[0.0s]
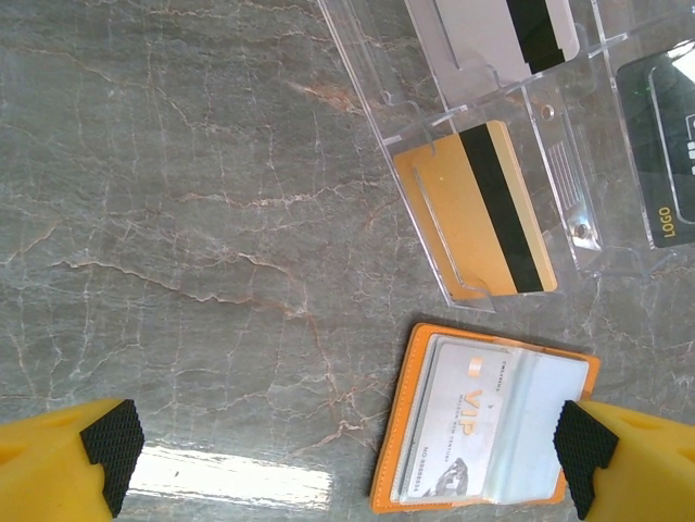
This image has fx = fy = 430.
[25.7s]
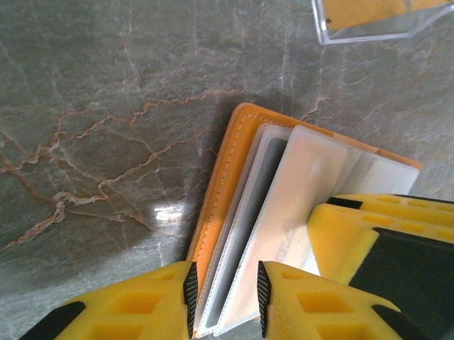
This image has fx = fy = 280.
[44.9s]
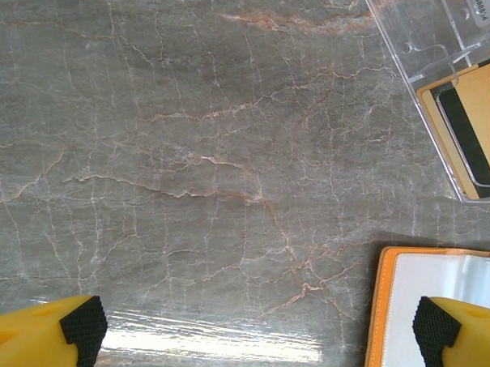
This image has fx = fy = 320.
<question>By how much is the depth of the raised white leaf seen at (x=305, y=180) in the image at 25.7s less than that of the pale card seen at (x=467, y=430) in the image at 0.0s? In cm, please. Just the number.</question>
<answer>12.1</answer>
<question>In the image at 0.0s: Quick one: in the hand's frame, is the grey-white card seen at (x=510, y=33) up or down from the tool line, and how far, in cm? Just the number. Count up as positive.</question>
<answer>+8.0</answer>
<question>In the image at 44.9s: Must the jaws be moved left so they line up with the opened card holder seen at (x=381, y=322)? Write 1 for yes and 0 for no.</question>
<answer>0</answer>
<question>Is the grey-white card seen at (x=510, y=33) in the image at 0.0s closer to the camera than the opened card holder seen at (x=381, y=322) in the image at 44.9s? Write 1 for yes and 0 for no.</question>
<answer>1</answer>
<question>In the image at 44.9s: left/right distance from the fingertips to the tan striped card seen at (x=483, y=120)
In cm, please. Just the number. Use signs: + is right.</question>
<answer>+13.5</answer>
